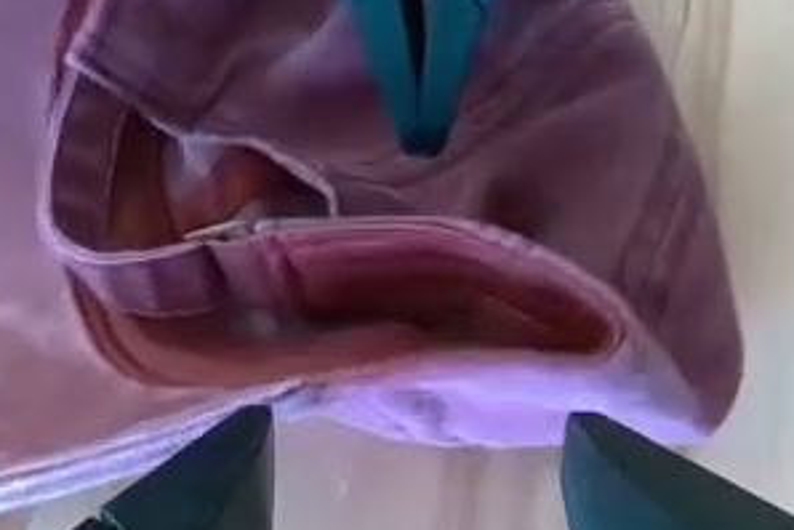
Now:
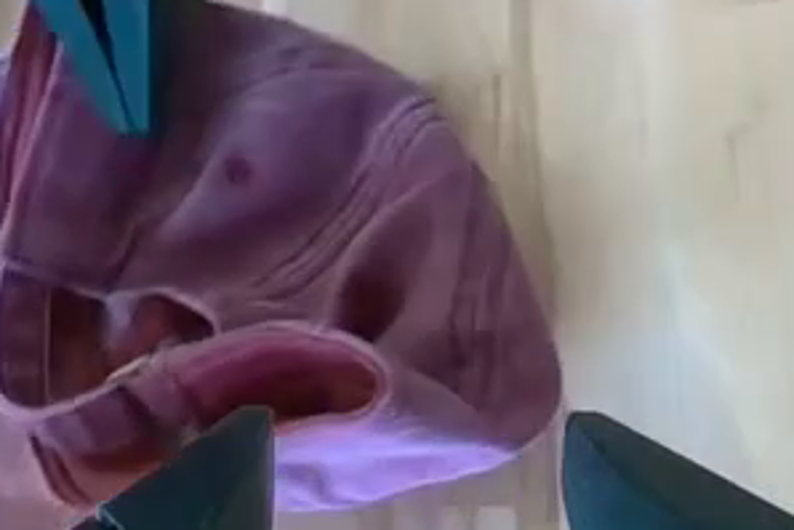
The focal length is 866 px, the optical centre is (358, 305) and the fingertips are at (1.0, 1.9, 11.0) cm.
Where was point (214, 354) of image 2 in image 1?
[344, 235]
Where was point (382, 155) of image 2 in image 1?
[552, 46]
